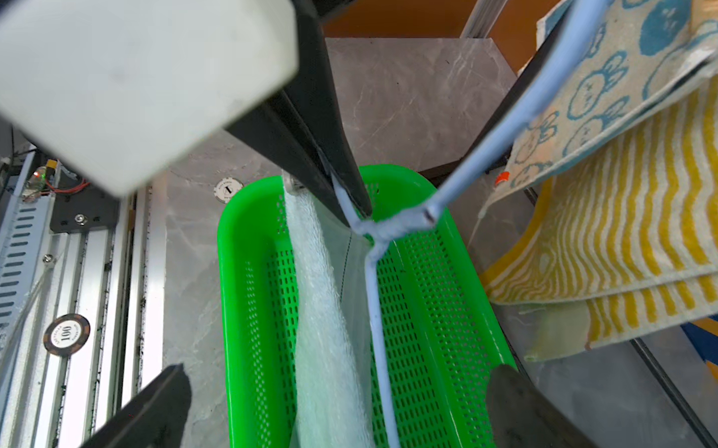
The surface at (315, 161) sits 12.4 centimetres from the camera.
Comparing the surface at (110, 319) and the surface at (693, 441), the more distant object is the surface at (693, 441).
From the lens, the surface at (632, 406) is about 47.1 centimetres away.
